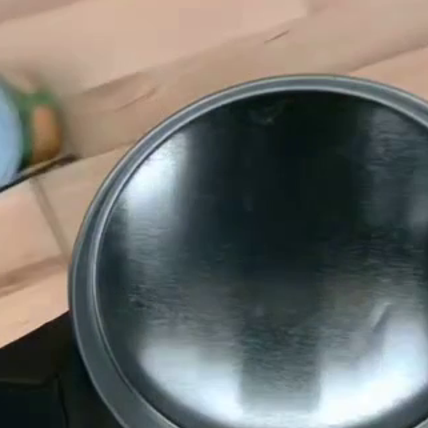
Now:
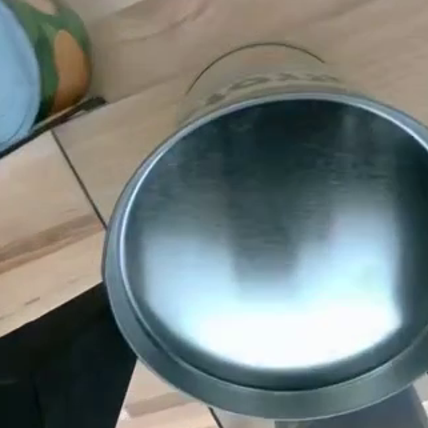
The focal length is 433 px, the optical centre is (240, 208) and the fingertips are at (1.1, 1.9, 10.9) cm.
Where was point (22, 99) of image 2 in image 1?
[5, 156]
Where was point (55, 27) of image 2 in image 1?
[34, 102]
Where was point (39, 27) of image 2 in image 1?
[22, 103]
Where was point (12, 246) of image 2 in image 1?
out of view
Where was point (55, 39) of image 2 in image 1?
[34, 111]
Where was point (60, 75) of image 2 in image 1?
[38, 138]
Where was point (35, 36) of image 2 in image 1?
[19, 109]
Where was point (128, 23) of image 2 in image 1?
[96, 99]
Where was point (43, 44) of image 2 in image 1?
[25, 115]
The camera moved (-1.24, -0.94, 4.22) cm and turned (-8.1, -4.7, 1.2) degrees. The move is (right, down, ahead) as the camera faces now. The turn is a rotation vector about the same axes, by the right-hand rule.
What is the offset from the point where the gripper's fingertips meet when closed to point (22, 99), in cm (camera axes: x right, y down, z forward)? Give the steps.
In image 1: (5, 156)
Lens distortion: small
With the camera's turn undone = (5, 156) rotated by (8.1, 4.7, -1.2) degrees = (42, 100)
Disparity in x = 42 − 22 = 20 px
Pixels from centre = 42 − 240 = -198 px
Depth = (focal length × move right − pixels from centre × move ahead) ÷ disparity = (433 × (-1.24) − (-198) × 4.22) ÷ 20 = (-536.92 − (-835.56)) ÷ 20 = 298.64 ÷ 20 = 14.9 cm
Right of the camera = (x − centre x) × depth ÷ focal length = (22 − 240) × 14.9 ÷ 433 = -7.5 cm
Down from the camera = (y − centre y) × depth ÷ focal length = (99 − 208) × 14.9 ÷ 433 = -3.8 cm
Offset = (right, down, depth) − fingertips = (-7.5, -3.8, 14.9) − (1.1, 1.9, 10.9) = (-8.6, -5.7, 4.0) cm
Would closing now pinch that exact spot? no
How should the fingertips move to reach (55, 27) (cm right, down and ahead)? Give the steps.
In image 1: (34, 102)
Lens distortion: small
With the camera's turn undone = (34, 102) rotated by (8.1, 4.7, -1.2) degrees = (65, 44)
Disparity in y = 44 − 27 = 17 px
Pixels from centre = 44 − 208 = -164 px
Depth = (focal length × move down − pixels from centre × move ahead) ÷ disparity = (433 × (-0.94) − (-164) × 4.22) ÷ 17 = (-407.02 − (-692.08)) ÷ 17 = 285.06 ÷ 17 = 16.8 cm
Right of the camera = (x − centre x) × depth ÷ focal length = (55 − 240) × 16.8 ÷ 433 = -7.2 cm
Down from the camera = (y − centre y) × depth ÷ focal length = (27 − 208) × 16.8 ÷ 433 = -7.0 cm
Offset = (right, down, depth) − fingertips = (-7.2, -7.0, 16.8) − (1.1, 1.9, 10.9) = (-8.3, -8.9, 5.9) cm
Would closing now pinch that exact spot? no
